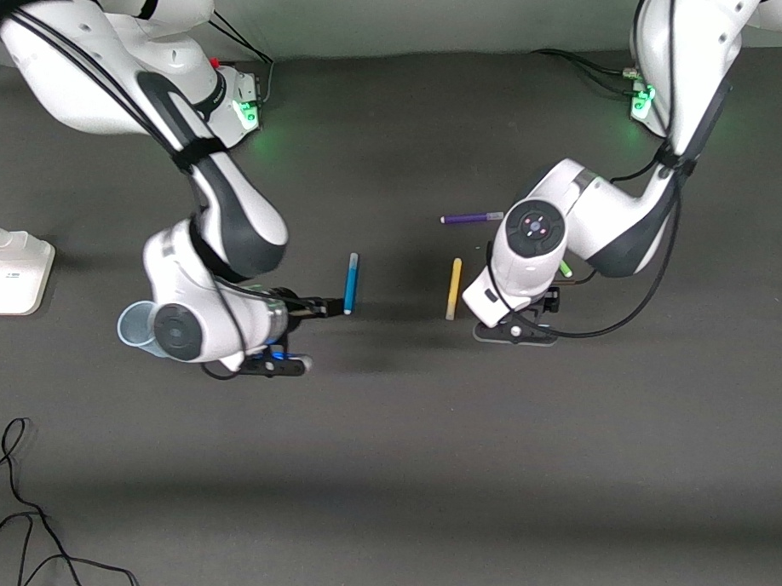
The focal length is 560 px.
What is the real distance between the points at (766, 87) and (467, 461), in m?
1.08
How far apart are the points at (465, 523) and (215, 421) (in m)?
0.50
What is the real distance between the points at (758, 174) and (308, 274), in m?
0.98
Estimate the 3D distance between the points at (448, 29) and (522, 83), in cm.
21.2
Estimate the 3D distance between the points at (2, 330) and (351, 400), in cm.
74.5
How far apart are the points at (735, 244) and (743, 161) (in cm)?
20.9
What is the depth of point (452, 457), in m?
1.01
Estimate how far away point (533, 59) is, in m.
1.32
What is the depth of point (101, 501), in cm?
100.5
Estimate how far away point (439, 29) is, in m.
1.29
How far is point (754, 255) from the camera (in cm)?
112.3
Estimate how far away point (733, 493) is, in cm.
96.7
